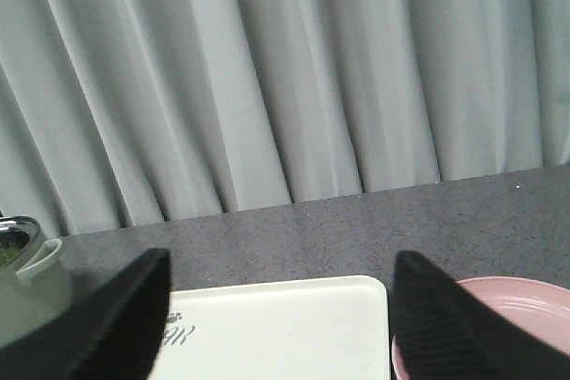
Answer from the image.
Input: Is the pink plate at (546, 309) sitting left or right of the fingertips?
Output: right
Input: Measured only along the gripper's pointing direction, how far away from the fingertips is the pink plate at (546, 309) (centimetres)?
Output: 27 cm
